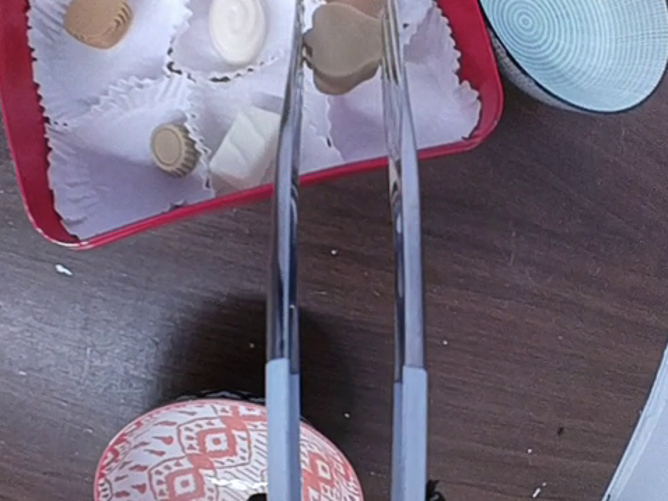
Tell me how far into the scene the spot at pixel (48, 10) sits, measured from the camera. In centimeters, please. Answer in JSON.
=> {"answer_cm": 17.0}
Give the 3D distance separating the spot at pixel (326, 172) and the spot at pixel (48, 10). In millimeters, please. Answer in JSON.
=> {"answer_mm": 151}
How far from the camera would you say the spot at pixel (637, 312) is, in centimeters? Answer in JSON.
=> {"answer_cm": 26.0}
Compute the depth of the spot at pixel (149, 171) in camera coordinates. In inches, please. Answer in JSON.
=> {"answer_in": 8.0}
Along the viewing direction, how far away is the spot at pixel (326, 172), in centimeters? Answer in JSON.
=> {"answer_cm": 16.9}
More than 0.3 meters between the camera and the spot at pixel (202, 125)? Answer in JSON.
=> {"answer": false}
